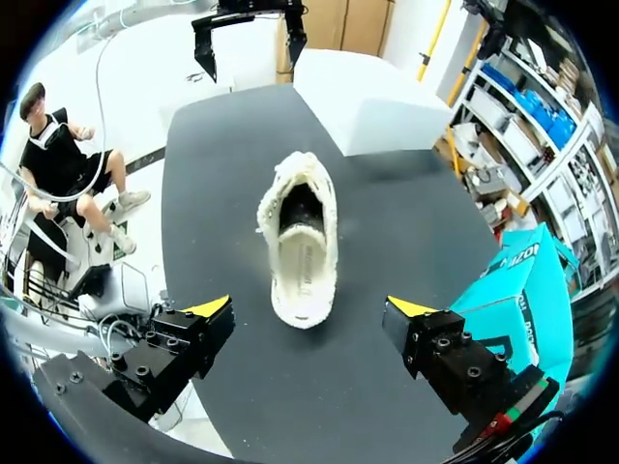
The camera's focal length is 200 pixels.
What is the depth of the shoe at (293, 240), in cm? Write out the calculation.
Physical span ≈ 7.7 cm
Endpoints: (265, 241), (337, 239)
Apparent span = √((337 - 265)² + (241 - 239)²) = 72 px
Depth = focal length × physical span / apparent span = 200 × 7.7 / 72 = 21.4 cm
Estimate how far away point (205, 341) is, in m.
0.07
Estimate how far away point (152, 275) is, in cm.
82.9
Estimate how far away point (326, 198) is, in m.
0.25
